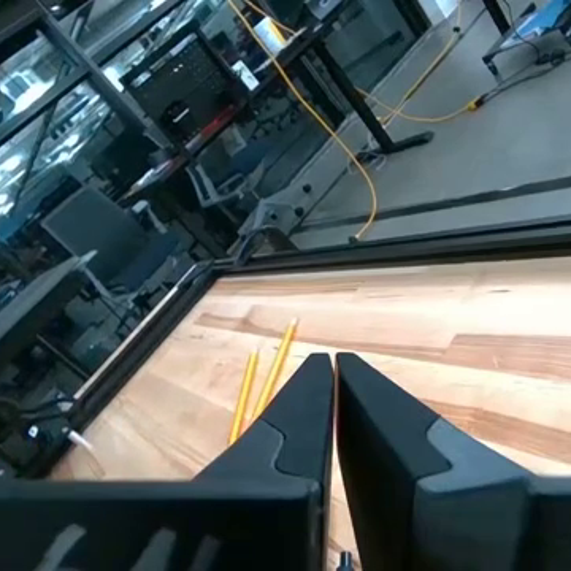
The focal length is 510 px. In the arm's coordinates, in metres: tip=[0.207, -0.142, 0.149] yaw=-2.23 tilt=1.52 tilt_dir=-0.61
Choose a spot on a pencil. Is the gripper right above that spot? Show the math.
Pencil: at (254, 356)
Going straight down, the gripper lands: below the image
Error right in the image ~ -0.170 m
Error up in the image ~ 0.355 m
Image right, in the arm's axes = (cos(yaw), sin(yaw)) = (cos(-2.23), sin(-2.23)) = (-0.612, -0.790)
Image up, in the arm's axes = (-sin(yaw), cos(yaw)) = (0.790, -0.612)
Move = error right * image right + error up * image up = -0.170 * (-0.612, -0.790) + 0.355 * (0.790, -0.612) = (0.384, -0.083) m
Goal = tip + move = (0.207, -0.142) + (0.384, -0.083) = (0.591, -0.225) m
Length of the move = sqrt(0.384**2 + (-0.083)**2) = 0.393 m
Lined up (within 0.02 m)? 0.393 >= 0.02, so no
